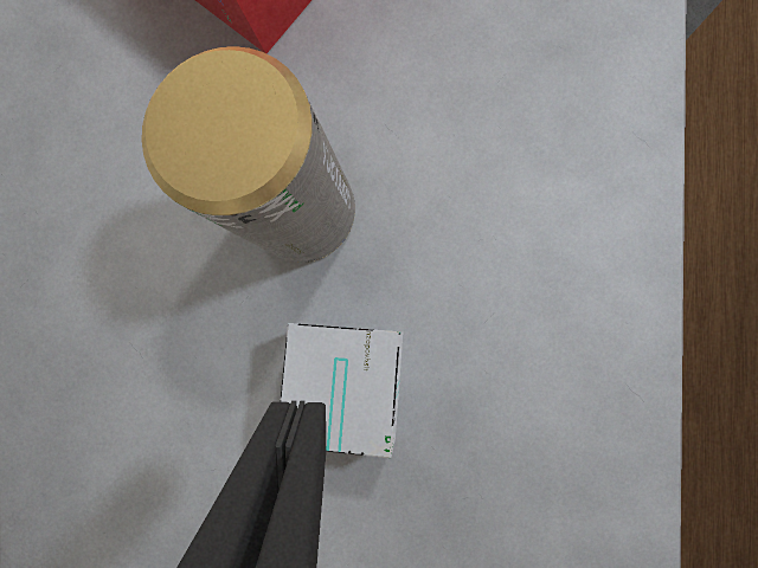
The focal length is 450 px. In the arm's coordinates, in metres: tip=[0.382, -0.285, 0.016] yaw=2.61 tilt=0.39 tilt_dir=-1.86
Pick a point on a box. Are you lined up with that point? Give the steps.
Box: at (347, 383)
Going straight down, the gripper lands at: (347, 388)
Offset right in the picture ≈ 0.001 m
Offset up in the picture ≈ 0.003 m
Picture right, in the arm's axes = (cos(yaw), sin(yaw)) = (cos(2.61), sin(2.61)) = (-0.862, 0.507)
Picture up, in the arm's axes = (-sin(yaw), cos(yaw)) = (-0.507, -0.862)
Move = offset right × picture right + offset up × picture up = 0.001 × (-0.862, 0.507) + 0.003 × (-0.507, -0.862) = (-0.002, -0.002) m
New position = tip + move = (0.382, -0.285) + (-0.002, -0.002) = (0.380, -0.287) m
Length of the move = √((-0.002)² + (-0.002)²) = 0.003 m
Lined up (within 0.02 m)? 0.003 < 0.02, so yes
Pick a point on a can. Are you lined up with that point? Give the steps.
Can: at (248, 153)
Going straight down, the gripper lands at: (347, 388)
Offset right in the picture ≈ -0.026 m
Offset up in the picture ≈ 0.093 m
Picture right, in the arm's axes = (cos(yaw), sin(yaw)) = (cos(2.61), sin(2.61)) = (-0.862, 0.507)
Picture up, in the arm's axes = (-sin(yaw), cos(yaw)) = (-0.507, -0.862)
Move = offset right × picture right + offset up × picture up = -0.026 × (-0.862, 0.507) + 0.093 × (-0.507, -0.862) = (-0.025, -0.093) m
New position = tip + move = (0.382, -0.285) + (-0.025, -0.093) = (0.357, -0.378) m
Length of the move = √((-0.025)² + (-0.093)²) = 0.096 m
Lined up (within 0.02 m)? 0.096 ≥ 0.02, so no
